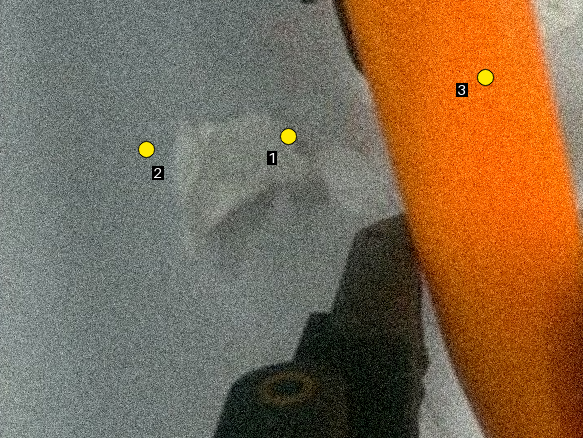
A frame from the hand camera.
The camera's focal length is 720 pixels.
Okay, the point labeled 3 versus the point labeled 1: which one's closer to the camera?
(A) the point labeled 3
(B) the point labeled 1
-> (A)
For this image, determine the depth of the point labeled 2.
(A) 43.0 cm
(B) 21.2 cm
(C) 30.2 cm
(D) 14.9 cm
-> (B)
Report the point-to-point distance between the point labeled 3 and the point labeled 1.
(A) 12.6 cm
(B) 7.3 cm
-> (A)
